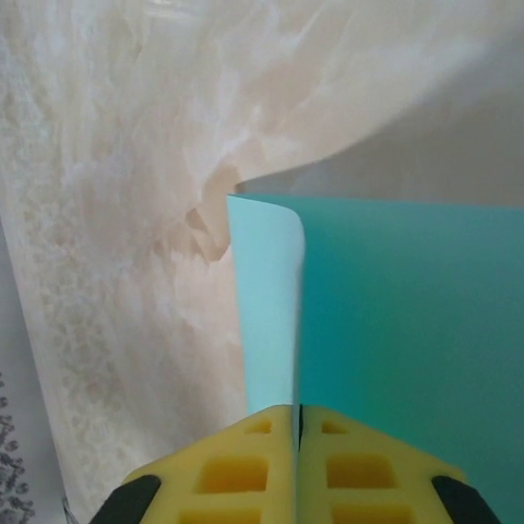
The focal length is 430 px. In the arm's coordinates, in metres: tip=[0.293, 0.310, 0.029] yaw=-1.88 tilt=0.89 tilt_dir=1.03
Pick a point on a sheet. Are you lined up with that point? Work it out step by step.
Sheet: pixel (449, 328)
Going straight down, the gripper lands at: (366, 392)
Gap right in the image ≈ 0.021 m
Gap up in the image ≈ 0.024 m
Image right, in the arm's axes = (cos(yaw), sin(yaw)) = (cos(-1.88), sin(-1.88)) = (-0.304, -0.953)
Image up, in the arm's axes = (-sin(yaw), cos(yaw)) = (0.953, -0.304)
Move = gap right * image right + gap up * image up = 0.021 * (-0.304, -0.953) + 0.024 * (0.953, -0.304) = (0.016, -0.027) m
New position = tip + move = (0.293, 0.310) + (0.016, -0.027) = (0.309, 0.283) m
Length of the move = sqrt(0.016^2 + (-0.027)^2) = 0.031 m
Lined up (within 0.02 m)? 0.031 >= 0.02, so no
